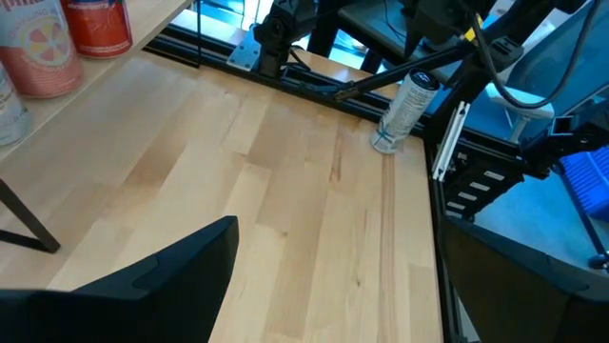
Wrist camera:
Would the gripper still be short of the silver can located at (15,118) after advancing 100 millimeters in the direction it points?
yes

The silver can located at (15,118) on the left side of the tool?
yes

